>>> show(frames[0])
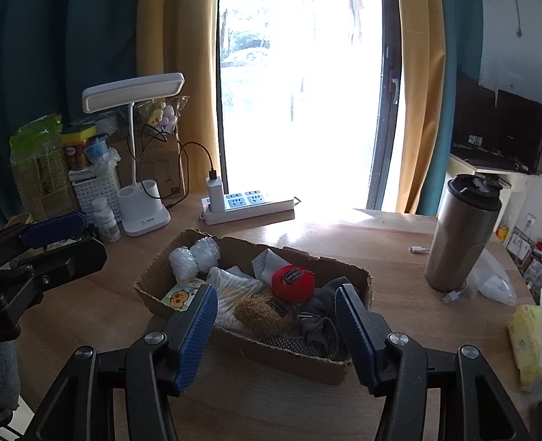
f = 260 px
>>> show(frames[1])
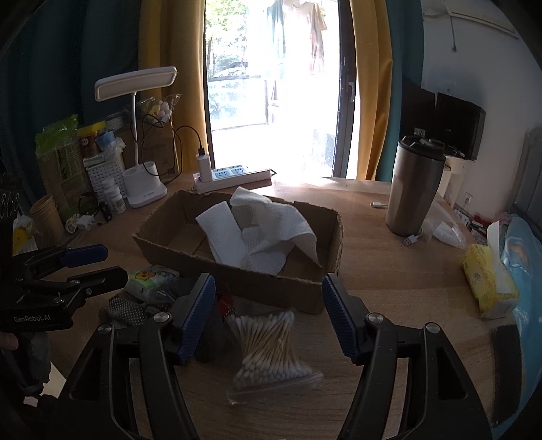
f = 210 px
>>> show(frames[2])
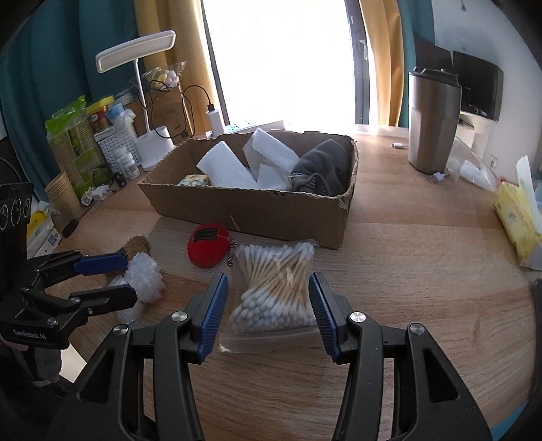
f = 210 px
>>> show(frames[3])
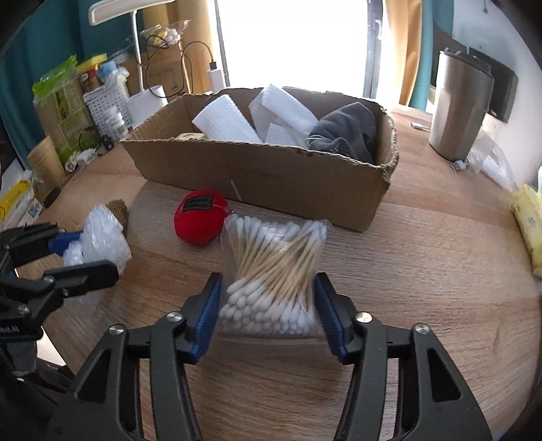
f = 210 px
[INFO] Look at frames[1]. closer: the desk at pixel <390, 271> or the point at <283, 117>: the desk at pixel <390, 271>
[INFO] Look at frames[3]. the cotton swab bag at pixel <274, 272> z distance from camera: 112 mm
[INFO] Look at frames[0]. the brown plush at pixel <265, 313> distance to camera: 251 mm
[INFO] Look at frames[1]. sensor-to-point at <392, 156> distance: 943 mm
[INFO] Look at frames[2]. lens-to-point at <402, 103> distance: 728 mm
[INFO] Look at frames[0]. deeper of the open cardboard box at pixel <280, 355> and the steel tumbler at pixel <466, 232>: the steel tumbler
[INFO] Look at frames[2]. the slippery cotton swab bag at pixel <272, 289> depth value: 147 mm
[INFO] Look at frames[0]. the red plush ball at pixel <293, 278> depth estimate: 278 mm
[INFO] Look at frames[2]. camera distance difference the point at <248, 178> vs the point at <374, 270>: 90 mm
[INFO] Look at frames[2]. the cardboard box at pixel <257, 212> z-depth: 189 mm
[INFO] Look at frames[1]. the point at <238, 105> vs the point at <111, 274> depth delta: 977 mm
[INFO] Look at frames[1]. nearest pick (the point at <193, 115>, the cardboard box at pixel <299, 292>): the cardboard box at pixel <299, 292>
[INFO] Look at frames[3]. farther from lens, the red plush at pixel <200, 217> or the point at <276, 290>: the red plush at pixel <200, 217>
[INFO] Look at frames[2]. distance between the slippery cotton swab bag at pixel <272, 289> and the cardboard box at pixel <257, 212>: 72 mm
